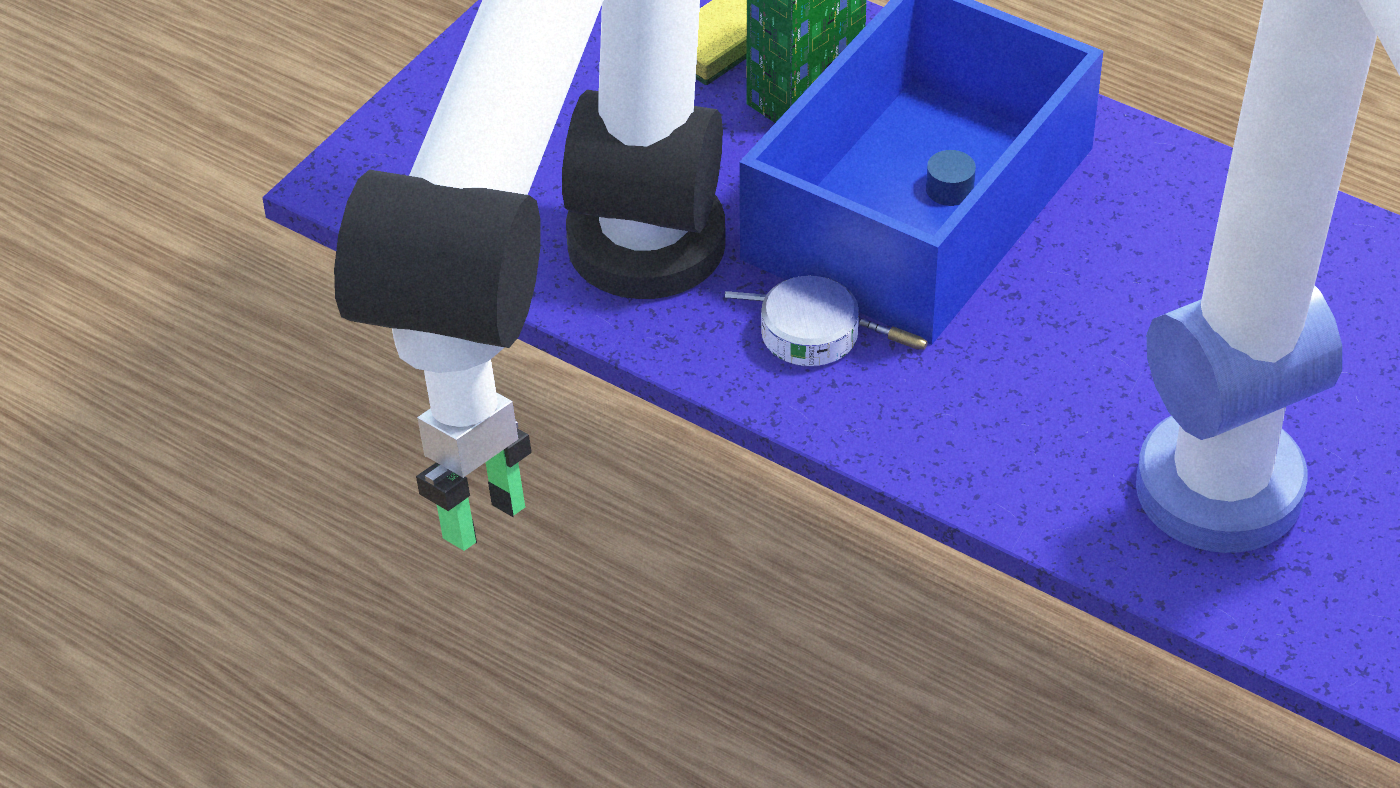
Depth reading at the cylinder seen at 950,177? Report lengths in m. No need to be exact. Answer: 2.6
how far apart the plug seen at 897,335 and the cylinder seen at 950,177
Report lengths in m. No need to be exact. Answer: 0.2
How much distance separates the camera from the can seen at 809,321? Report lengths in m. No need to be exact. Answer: 2.5
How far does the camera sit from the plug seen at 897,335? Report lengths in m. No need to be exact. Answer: 2.5
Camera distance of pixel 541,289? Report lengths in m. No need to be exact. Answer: 2.6
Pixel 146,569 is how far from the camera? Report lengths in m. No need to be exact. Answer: 3.3
